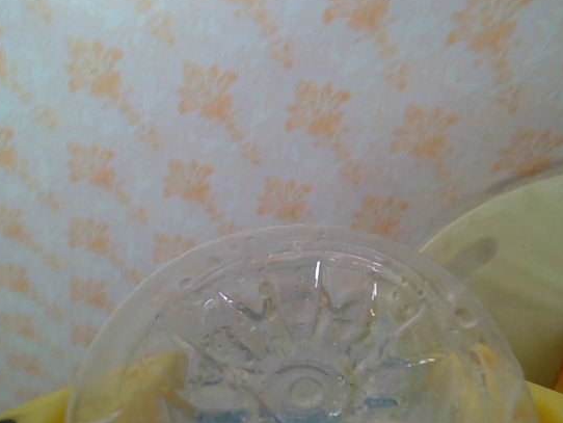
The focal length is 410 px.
[request] How far away does the spot at pixel (417,245) sit from the point where this was shot? Tell me briefly.
[reply] Roughly 409 millimetres from the viewpoint.
[request] What distance is the spot at pixel (31,155) from the camera at? Tell me briefly.
[reply] Close to 402 millimetres.
[request] The spot at pixel (298,189) vs the spot at pixel (350,37), which is nearer the lens? Tell me briefly.
[reply] That's the spot at pixel (350,37).
[request] Is the spot at pixel (86,101) farther from the camera than the spot at pixel (285,15)? Write 1 for yes and 0 for no.
[reply] 1
[request] Where along the depth axis is the spot at pixel (437,9), counting from the camera? Tell me briefly.
[reply] 288 millimetres or so.
